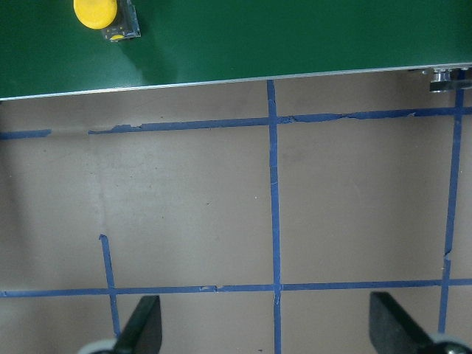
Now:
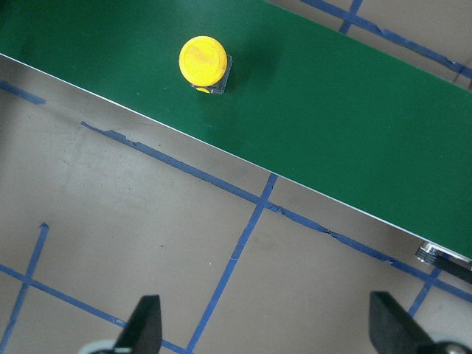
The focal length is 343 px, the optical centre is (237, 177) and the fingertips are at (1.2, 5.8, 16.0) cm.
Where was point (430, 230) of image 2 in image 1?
[434, 54]
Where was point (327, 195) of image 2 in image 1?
[324, 73]
